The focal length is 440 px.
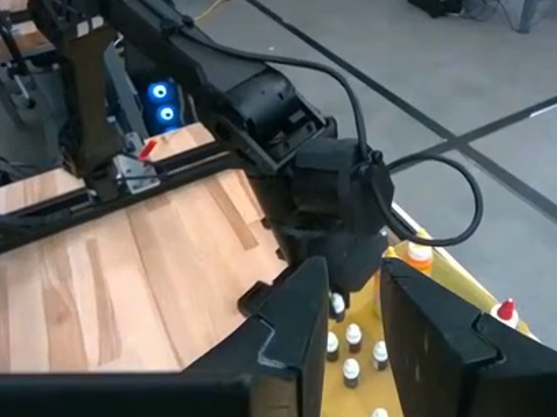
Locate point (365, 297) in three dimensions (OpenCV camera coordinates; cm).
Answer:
(11.5, 11.7, 57.6)

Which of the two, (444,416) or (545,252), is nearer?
(444,416)

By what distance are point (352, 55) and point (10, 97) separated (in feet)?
6.931

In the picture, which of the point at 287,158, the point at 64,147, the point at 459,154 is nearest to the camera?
the point at 287,158

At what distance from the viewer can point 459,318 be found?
73 millimetres

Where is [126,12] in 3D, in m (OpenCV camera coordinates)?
(-0.133, -0.173, 0.401)

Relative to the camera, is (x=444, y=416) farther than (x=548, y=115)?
No

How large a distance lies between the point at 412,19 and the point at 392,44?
0.474 metres

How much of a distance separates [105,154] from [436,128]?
2006mm

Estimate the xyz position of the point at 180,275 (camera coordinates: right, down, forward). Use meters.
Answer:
(-0.139, 0.097, 0.659)

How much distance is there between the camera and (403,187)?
201.7 cm

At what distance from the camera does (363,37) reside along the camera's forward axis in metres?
3.279

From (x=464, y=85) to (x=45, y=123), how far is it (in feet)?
7.899

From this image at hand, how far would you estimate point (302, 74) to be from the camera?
2.958 m

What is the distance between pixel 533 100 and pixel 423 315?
2.826 meters

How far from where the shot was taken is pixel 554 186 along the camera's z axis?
74.99 inches

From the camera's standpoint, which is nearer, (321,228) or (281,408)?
(281,408)

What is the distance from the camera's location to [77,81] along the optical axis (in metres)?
0.544

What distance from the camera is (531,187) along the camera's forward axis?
1916 millimetres

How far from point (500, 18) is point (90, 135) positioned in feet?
11.790

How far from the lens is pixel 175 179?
803 millimetres

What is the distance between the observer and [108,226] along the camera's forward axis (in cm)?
75.6

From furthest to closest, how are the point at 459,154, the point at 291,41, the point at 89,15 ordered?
1. the point at 291,41
2. the point at 459,154
3. the point at 89,15
